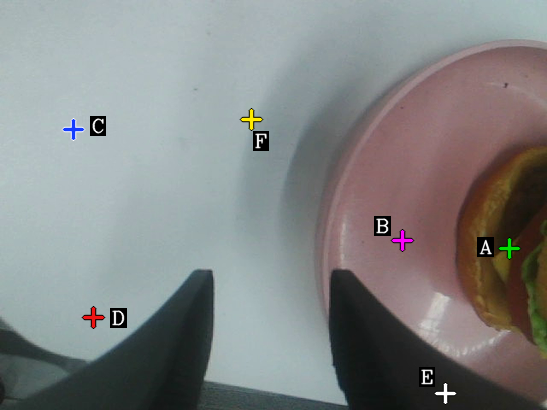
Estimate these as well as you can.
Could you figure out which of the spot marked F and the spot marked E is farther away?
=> spot marked F
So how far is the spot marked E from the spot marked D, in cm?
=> 17.9
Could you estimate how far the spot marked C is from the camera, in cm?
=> 18.4
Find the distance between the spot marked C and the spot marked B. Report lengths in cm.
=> 17.3
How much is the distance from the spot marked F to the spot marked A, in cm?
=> 13.7
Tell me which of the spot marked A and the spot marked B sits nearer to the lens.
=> spot marked A
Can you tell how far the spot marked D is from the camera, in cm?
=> 20.2
